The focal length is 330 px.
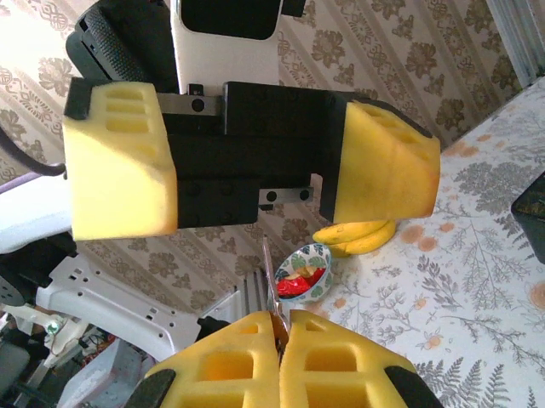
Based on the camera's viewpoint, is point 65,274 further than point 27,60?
No

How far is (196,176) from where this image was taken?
144 millimetres

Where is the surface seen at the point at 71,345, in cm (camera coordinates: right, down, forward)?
(-65.5, 45.6, 105.5)

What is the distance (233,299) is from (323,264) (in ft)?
0.911

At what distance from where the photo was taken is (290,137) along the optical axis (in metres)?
0.152

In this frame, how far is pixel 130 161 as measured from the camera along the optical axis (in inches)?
3.06

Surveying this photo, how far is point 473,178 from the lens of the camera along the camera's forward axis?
547 millimetres

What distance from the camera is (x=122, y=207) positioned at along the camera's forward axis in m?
0.081

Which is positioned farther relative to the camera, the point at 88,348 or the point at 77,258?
the point at 88,348

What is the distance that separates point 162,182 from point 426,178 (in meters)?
0.086

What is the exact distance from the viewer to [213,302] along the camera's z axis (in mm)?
812

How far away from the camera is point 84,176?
81mm

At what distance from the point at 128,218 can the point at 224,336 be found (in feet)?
0.121

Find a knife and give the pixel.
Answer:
(270, 280)

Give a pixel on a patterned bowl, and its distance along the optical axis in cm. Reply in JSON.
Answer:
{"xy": [304, 274], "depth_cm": 55.2}

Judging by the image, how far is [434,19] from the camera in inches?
25.35

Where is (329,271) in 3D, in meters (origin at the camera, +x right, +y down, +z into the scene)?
(0.090, 0.111, 0.543)

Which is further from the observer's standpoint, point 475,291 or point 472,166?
point 472,166

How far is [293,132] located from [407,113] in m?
0.641
